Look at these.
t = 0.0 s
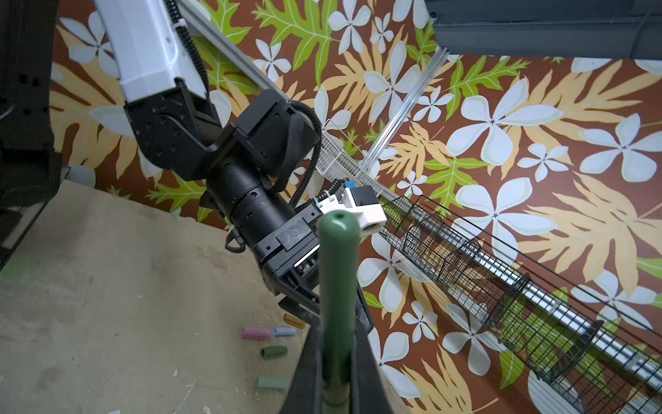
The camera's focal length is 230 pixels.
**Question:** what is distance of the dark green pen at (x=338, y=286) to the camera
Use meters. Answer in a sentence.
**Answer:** Seen from the camera, the dark green pen at (x=338, y=286) lies at a depth of 0.063 m.

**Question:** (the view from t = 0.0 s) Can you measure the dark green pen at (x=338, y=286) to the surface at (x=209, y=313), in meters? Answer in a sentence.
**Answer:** Between the dark green pen at (x=338, y=286) and the surface at (x=209, y=313), the distance is 0.457 m.

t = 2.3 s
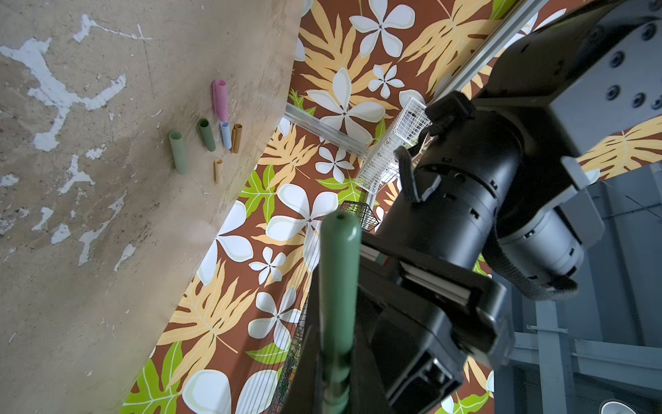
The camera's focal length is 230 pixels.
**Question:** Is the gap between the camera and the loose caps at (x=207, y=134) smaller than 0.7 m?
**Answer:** Yes

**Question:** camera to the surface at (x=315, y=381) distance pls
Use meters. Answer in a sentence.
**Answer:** The distance from the camera to the surface at (x=315, y=381) is 0.067 m.

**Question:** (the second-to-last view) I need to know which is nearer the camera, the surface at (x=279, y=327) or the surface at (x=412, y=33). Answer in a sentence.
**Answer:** Of the surface at (x=412, y=33) and the surface at (x=279, y=327), the one nearer the lens is the surface at (x=279, y=327).

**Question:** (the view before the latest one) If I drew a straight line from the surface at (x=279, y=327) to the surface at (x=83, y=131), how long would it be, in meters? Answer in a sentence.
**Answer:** As the crow flies, the surface at (x=279, y=327) to the surface at (x=83, y=131) is 0.567 m.

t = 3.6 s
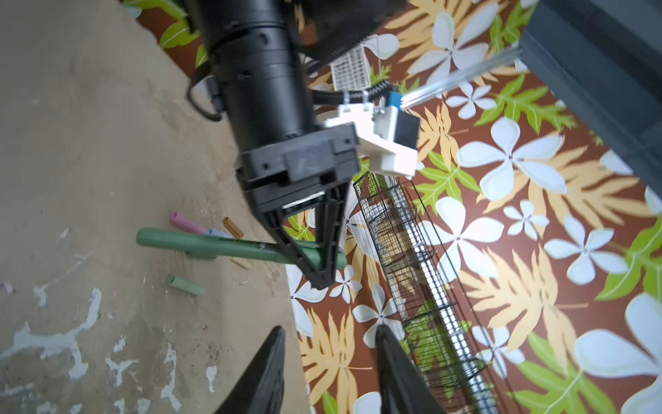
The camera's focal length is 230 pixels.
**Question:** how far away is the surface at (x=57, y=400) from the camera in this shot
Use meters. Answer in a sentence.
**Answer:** Along the camera's viewing axis, the surface at (x=57, y=400) is 0.184 m out.

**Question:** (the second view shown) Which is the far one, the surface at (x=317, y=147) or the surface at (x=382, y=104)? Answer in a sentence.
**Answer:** Between the surface at (x=317, y=147) and the surface at (x=382, y=104), the object deeper in the scene is the surface at (x=317, y=147).

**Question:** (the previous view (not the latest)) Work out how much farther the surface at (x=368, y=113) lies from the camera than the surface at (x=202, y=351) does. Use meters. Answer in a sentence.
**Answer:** Seen from the camera, the surface at (x=368, y=113) lies further off than the surface at (x=202, y=351) by about 0.214 m.

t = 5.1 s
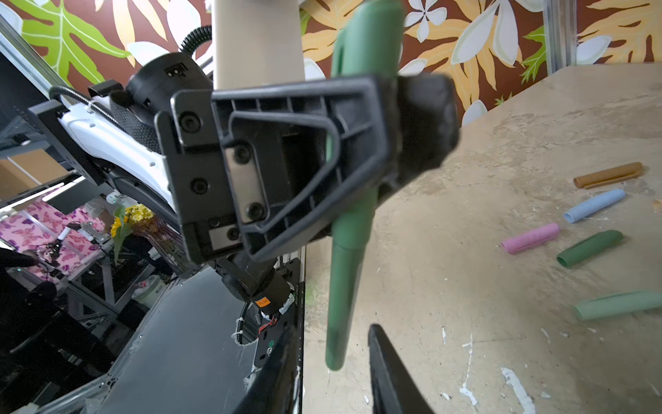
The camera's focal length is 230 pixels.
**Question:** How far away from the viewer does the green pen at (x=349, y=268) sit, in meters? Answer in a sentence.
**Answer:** The green pen at (x=349, y=268) is at a depth of 0.077 m.

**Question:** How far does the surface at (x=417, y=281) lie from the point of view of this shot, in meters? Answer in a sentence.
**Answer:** The photo places the surface at (x=417, y=281) at a depth of 0.326 m.

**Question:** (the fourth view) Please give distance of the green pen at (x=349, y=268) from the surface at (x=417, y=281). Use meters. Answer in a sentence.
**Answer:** The segment joining the green pen at (x=349, y=268) and the surface at (x=417, y=281) has a length of 0.285 m.

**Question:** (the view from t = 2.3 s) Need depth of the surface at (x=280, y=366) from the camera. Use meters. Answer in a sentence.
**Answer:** From where the picture was taken, the surface at (x=280, y=366) is about 0.581 m away.

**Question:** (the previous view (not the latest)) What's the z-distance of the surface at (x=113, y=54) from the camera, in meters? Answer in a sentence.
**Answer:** Seen from the camera, the surface at (x=113, y=54) lies at a depth of 0.352 m.

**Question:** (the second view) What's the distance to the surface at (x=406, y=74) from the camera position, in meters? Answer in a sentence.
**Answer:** From where the picture was taken, the surface at (x=406, y=74) is about 0.616 m away.

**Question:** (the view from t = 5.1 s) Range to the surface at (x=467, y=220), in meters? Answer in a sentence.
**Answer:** The distance from the camera to the surface at (x=467, y=220) is 0.357 m.

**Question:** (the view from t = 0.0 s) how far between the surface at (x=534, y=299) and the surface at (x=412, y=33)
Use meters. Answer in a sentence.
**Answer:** The 3D distance between the surface at (x=534, y=299) and the surface at (x=412, y=33) comes to 0.819 m.

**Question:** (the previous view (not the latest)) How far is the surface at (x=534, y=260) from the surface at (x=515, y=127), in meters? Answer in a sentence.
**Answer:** The vector from the surface at (x=534, y=260) to the surface at (x=515, y=127) has a length of 0.376 m.

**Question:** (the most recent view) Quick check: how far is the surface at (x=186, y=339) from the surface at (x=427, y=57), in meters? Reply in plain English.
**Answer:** Straight-line distance, the surface at (x=186, y=339) to the surface at (x=427, y=57): 0.817 m.

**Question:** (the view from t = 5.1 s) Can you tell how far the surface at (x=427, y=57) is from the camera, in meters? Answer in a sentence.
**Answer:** The camera sees the surface at (x=427, y=57) at a depth of 0.548 m.

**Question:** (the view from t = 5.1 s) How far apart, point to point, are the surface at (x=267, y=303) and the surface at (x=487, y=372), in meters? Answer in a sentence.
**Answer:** The estimated distance from the surface at (x=487, y=372) to the surface at (x=267, y=303) is 0.305 m.

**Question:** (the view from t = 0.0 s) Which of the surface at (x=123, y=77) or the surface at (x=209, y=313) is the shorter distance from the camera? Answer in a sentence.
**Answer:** For the surface at (x=123, y=77) versus the surface at (x=209, y=313), closer to the camera is the surface at (x=123, y=77).

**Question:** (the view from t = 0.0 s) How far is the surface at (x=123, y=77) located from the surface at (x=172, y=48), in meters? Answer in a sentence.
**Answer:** Measured in 3D, the distance from the surface at (x=123, y=77) to the surface at (x=172, y=48) is 0.049 m.

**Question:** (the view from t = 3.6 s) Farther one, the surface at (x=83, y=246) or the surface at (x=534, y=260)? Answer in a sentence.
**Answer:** Comparing the surface at (x=83, y=246) with the surface at (x=534, y=260), the object at greater depth is the surface at (x=534, y=260).

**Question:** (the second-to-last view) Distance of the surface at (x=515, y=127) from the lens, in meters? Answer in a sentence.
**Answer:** Seen from the camera, the surface at (x=515, y=127) lies at a depth of 0.702 m.

